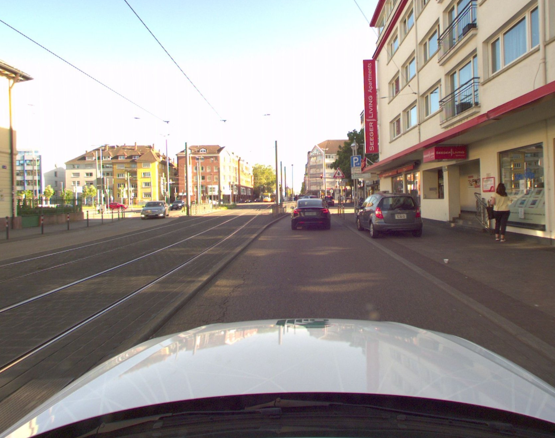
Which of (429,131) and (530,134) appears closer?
(530,134)

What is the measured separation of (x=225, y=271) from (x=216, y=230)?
28.7 ft

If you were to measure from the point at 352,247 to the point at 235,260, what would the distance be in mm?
3600

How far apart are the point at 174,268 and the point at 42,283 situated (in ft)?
7.36

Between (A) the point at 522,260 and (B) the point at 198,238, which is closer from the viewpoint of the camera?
(A) the point at 522,260

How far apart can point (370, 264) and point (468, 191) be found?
11.8 meters

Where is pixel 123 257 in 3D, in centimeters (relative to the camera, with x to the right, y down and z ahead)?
(-393, 95, 868)

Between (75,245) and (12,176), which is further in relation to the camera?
(12,176)

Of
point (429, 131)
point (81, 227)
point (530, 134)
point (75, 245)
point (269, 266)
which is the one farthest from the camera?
point (81, 227)

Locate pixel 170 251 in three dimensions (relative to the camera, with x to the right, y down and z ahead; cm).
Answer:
(-295, 89, 933)

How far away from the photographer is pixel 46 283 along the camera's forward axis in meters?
6.18

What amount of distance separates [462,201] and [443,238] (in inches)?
306

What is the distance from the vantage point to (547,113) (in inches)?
294

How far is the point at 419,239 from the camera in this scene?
10399 millimetres

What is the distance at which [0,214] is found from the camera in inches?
734

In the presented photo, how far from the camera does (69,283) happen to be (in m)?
6.17

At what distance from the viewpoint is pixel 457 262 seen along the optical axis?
678 cm

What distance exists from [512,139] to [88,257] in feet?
41.9

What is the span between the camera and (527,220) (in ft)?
29.9

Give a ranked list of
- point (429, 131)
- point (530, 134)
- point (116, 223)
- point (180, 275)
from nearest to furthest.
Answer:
point (180, 275) → point (530, 134) → point (429, 131) → point (116, 223)

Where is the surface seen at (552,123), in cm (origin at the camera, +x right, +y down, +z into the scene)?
(717, -243, 774)

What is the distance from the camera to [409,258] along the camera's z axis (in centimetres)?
746

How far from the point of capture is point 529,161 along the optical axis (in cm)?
1067
